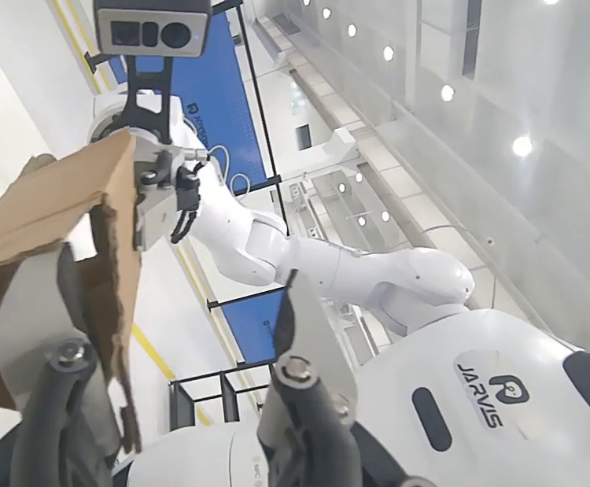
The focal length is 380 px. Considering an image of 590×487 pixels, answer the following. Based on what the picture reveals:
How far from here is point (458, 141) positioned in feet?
17.80

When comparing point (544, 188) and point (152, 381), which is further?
point (544, 188)

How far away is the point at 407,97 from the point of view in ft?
19.51

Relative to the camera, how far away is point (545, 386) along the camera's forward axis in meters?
0.42

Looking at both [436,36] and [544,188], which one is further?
[436,36]

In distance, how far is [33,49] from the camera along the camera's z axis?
6.154 feet

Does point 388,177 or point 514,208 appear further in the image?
point 388,177

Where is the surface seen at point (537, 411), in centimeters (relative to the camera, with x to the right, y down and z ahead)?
(23.0, 16.1, 40.2)

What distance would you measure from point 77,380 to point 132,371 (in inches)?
85.57

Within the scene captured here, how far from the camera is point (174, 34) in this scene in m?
0.22

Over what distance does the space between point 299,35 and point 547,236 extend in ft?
16.67

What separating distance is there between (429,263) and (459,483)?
0.31 metres

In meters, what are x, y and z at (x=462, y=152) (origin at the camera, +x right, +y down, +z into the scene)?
(2.028, -1.113, 5.410)

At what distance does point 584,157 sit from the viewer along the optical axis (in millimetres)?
4099

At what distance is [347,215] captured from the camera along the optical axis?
653.9 cm

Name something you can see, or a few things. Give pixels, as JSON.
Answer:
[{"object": "carton", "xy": [23, 227]}]

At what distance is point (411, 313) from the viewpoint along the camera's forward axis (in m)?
0.62

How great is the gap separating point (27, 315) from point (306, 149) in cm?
687.1
